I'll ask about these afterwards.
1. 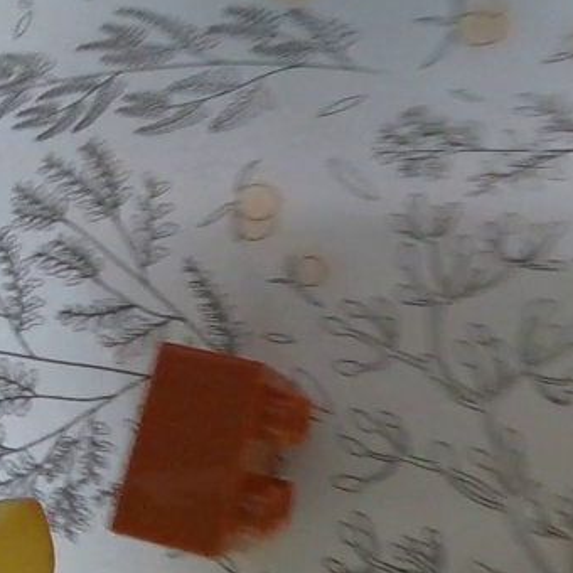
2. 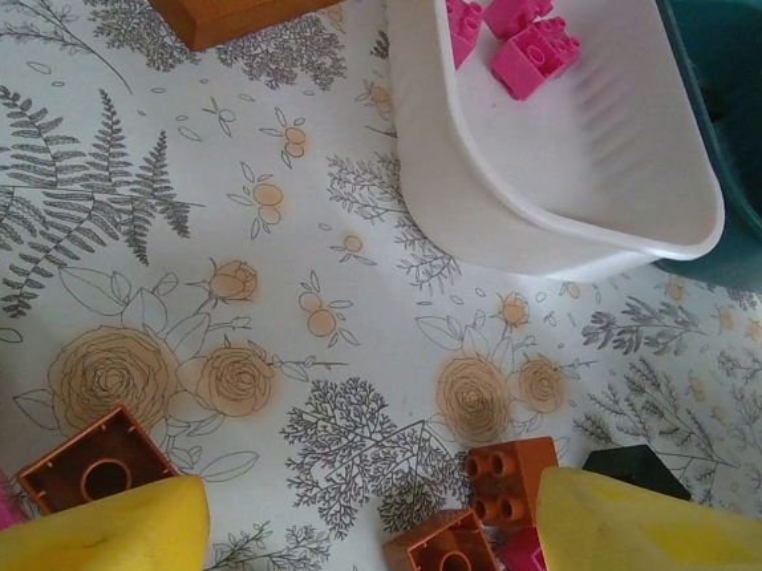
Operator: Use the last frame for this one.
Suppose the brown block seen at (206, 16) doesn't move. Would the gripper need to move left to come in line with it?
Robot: Yes.
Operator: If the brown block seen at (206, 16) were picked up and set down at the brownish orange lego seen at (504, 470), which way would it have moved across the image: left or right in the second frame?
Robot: Right.
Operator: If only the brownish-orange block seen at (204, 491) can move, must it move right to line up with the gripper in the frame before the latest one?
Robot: Yes.
